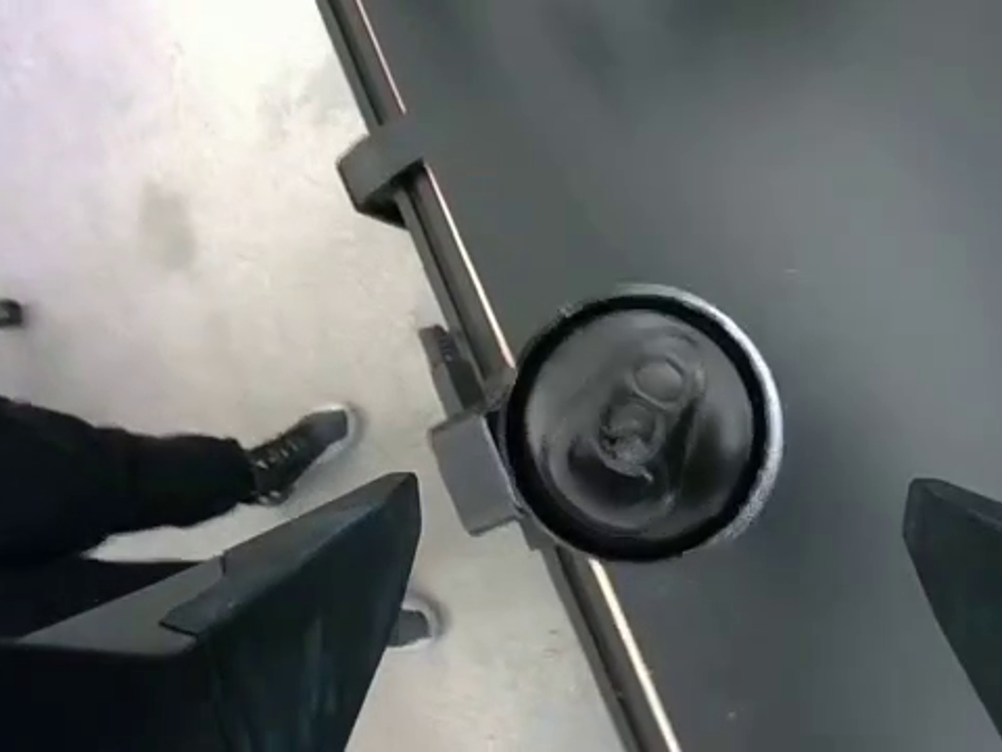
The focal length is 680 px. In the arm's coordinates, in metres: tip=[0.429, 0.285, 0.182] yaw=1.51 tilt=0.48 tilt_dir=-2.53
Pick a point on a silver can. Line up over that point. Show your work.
Silver can: at (641, 425)
Where the gripper would land: (690, 479)
Offset right in the image ≈ -0.010 m
Offset up in the image ≈ 0.010 m
Image right, in the arm's axes = (cos(yaw), sin(yaw)) = (cos(1.51), sin(1.51)) = (0.061, 0.998)
Image up, in the arm's axes = (-sin(yaw), cos(yaw)) = (-0.998, 0.061)
Move = offset right · image right + offset up · image up = -0.010 · (0.061, 0.998) + 0.010 · (-0.998, 0.061) = (-0.011, -0.009) m
New position = tip + move = (0.429, 0.285) + (-0.011, -0.009) = (0.418, 0.276) m
Length of the move = √((-0.011)² + (-0.009)²) = 0.014 m
Lined up before moving (within 0.02 m)? 0.014 < 0.02, so yes
